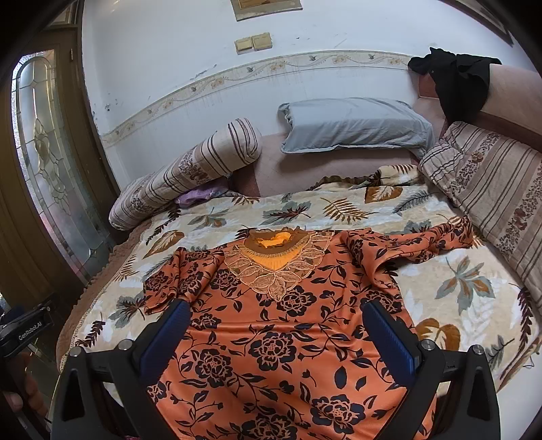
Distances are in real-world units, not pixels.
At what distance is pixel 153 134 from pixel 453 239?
54.31 inches

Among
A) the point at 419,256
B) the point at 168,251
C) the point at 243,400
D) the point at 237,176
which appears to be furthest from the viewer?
the point at 237,176

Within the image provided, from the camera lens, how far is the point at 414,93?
697 millimetres

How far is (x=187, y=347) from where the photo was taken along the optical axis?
310mm

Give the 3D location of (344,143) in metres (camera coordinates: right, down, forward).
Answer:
(0.237, -0.323, 0.625)

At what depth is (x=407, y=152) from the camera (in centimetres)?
63.9

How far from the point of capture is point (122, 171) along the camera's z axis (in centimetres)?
104.1

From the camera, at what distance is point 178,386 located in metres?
0.251

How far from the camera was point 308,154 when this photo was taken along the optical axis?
27.72 inches

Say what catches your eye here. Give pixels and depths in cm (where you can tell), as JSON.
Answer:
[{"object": "striped cushion", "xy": [488, 190]}, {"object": "grey pillow", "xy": [352, 125], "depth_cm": 58.2}]

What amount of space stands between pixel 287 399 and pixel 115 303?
1.689 ft

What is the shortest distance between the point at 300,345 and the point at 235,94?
1.036 metres

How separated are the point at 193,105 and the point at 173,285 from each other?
3.020ft

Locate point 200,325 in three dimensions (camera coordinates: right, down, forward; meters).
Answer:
(-0.134, 0.156, 0.335)

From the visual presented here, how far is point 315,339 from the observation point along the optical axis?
0.947 feet

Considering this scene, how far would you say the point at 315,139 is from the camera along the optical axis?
0.621 meters

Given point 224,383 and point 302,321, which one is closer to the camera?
point 224,383

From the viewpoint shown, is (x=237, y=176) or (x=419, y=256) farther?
(x=237, y=176)
